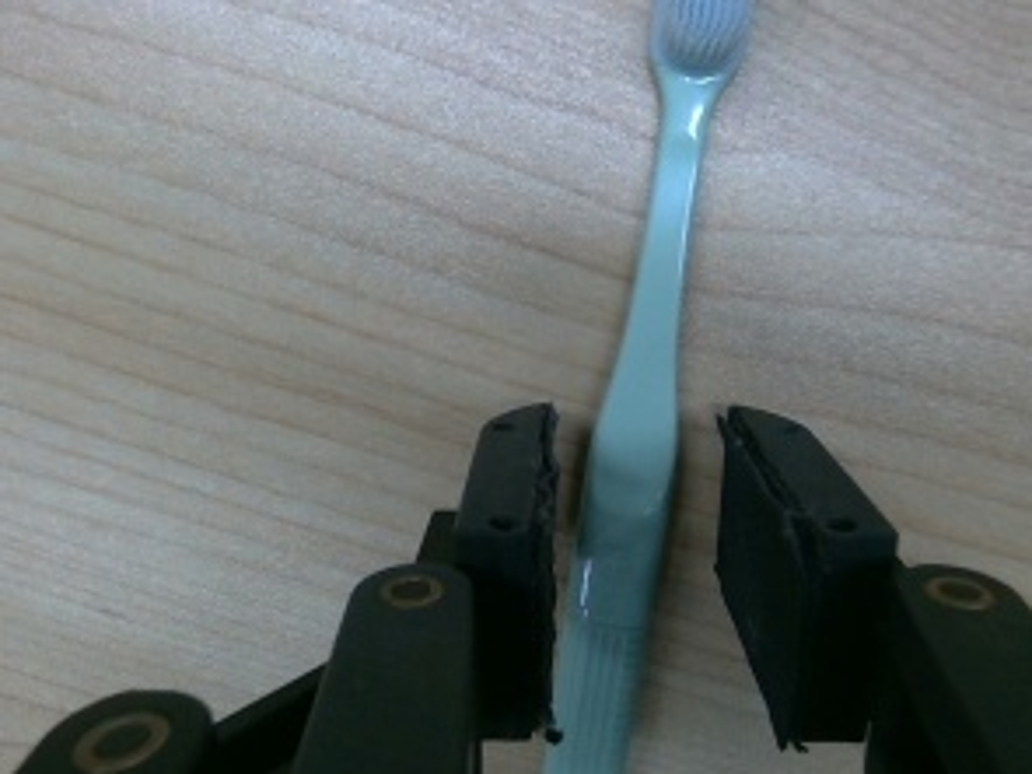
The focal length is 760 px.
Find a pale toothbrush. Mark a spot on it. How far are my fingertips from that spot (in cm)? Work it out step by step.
Where the fingertips would meet: at (632, 464), depth: about 11.2 cm
Pale toothbrush: at (638, 436), depth: about 10.7 cm
Forward = object depth - fingertip depth = 10.7 - 11.2 = -0.5 cm
Right of the fingertips: about 0.0 cm
Down from the fingertips: about -0.4 cm
Total distance = sqrt(forward^2 + right^2 + down^2) = sqrt((-0.5)^2 + 0.0^2 + (-0.4)^2) = 0.6 cm
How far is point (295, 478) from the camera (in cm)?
11.4
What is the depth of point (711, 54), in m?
0.094
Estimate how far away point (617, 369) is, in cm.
10.6
